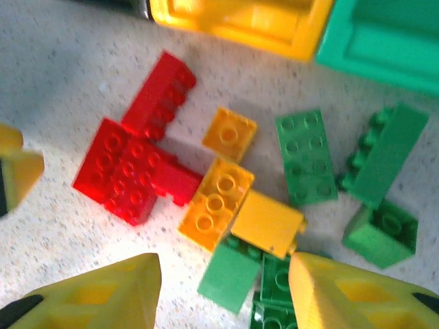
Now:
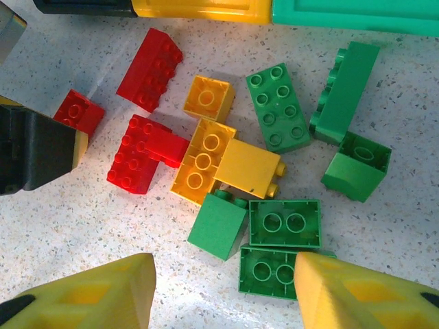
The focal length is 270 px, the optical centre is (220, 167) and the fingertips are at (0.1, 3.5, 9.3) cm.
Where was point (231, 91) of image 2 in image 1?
[256, 130]
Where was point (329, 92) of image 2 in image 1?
[367, 156]
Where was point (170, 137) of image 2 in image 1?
[180, 176]
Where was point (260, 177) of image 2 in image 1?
[281, 235]
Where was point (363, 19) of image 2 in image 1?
[419, 81]
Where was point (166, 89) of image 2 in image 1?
[178, 114]
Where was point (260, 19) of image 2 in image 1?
[301, 56]
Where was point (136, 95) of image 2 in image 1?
[142, 128]
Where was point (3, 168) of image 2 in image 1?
out of view
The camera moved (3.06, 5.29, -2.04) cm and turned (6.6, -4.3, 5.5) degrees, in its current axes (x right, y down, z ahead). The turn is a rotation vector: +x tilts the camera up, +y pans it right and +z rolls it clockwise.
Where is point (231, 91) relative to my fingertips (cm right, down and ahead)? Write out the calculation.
In image 1: (256, 130)
Lens distortion: small
Corrected for the turn = (256, 130) rotated by (-6.6, 4.3, -5.5) degrees = (274, 157)
Disparity in y = 157 - 91 = 66 px
Pixels from centre = 157 - 167 = -10 px
Depth = (focal length * move down - pixels from centre * move ahead) / disparity = (270 * 5.29 - (-10) * (-2.04)) / 66 = (1428.3 - 20.4) / 66 = 1407.9 / 66 = 21.3 cm
Right of the camera = (x - centre x) * depth / focal length = (231 - 220) * 21.3 / 270 = 0.9 cm
Down from the camera = (y - centre y) * depth / focal length = (91 - 167) * 21.3 / 270 = -6.0 cm
Offset = (right, down, depth) - fingertips = (0.9, -6.0, 21.3) - (0.1, 3.5, 9.3) = (0.8, -9.5, 12.0) cm
Would the fingertips close on that exact spot? no
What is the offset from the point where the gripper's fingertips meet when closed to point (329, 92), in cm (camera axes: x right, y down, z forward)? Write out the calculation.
In image 1: (367, 156)
Lens distortion: small
Corrected for the turn = (367, 156) rotated by (-6.6, 4.3, -5.5) degrees = (394, 172)
Disparity in y = 172 - 92 = 80 px
Pixels from centre = 172 - 167 = 5 px
Depth = (focal length * move down - pixels from centre * move ahead) / disparity = (270 * 5.29 - 5 * (-2.04)) / 80 = (1428.3 - (-10.2)) / 80 = 1438.5 / 80 = 18.0 cm
Right of the camera = (x - centre x) * depth / focal length = (329 - 220) * 18.0 / 270 = 7.3 cm
Down from the camera = (y - centre y) * depth / focal length = (92 - 167) * 18.0 / 270 = -5.0 cm
Offset = (right, down, depth) - fingertips = (7.3, -5.0, 18.0) - (0.1, 3.5, 9.3) = (7.2, -8.5, 8.7) cm
Would the fingertips close on that exact spot? no
